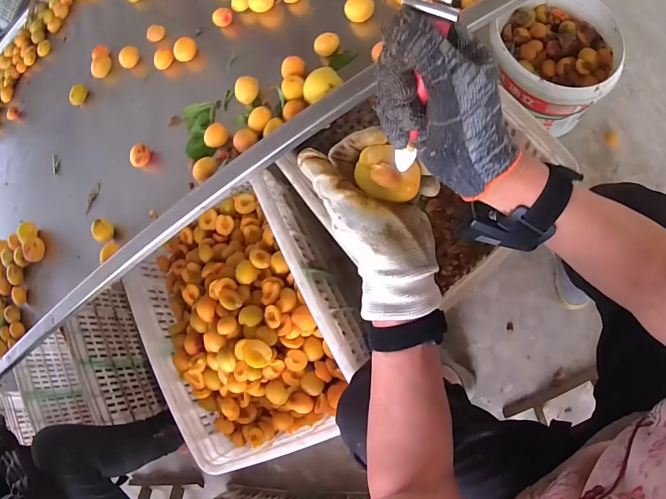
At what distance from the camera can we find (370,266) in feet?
0.949

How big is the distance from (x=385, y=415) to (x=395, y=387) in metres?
0.028

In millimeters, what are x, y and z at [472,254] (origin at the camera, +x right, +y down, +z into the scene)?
(265, 15, 726)

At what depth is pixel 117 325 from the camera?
90.1cm

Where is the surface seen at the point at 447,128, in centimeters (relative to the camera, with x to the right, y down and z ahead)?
(6.6, -6.9, 21.4)

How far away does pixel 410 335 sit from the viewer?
0.296 metres

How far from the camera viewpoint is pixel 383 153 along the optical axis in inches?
11.67

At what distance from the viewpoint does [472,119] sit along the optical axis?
8.15 inches

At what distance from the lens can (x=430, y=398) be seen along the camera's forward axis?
0.311m

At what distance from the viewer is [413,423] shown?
0.302 m

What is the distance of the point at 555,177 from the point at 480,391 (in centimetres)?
64.4

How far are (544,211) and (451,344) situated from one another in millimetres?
599

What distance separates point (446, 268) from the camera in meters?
0.745

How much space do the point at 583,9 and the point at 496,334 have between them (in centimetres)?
68.4

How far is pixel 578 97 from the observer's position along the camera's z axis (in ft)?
1.779

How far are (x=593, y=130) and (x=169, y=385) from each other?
1.024 metres

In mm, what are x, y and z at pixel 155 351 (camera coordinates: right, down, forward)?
(-328, 198, 669)
